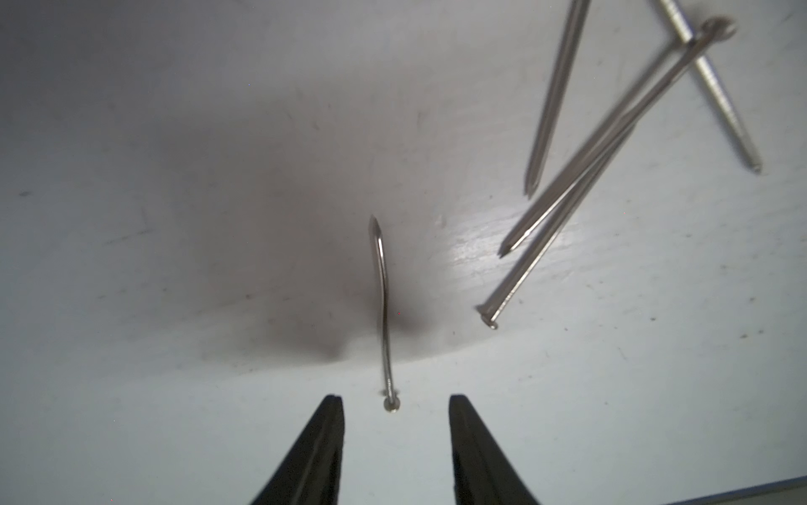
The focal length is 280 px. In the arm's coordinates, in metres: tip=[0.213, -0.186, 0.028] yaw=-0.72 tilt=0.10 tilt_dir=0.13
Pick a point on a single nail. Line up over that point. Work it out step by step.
Single nail: pixel (383, 306)
Spot straight below the gripper: (396, 363)
Error right in the image ≈ -0.004 m
Error up in the image ≈ 0.026 m
Image right, in the arm's axes = (cos(yaw), sin(yaw)) = (cos(-0.72), sin(-0.72)) = (0.752, -0.659)
Image up, in the arm's axes = (-sin(yaw), cos(yaw)) = (0.659, 0.752)
Move = error right × image right + error up × image up = -0.004 × (0.752, -0.659) + 0.026 × (0.659, 0.752) = (0.014, 0.022) m
Target = tip + move = (0.213, -0.186) + (0.014, 0.022) = (0.227, -0.164) m
Distance to move = √(0.014² + 0.022²) = 0.026 m
Lined up already (within 0.02 m)? 0.026 ≥ 0.02, so no
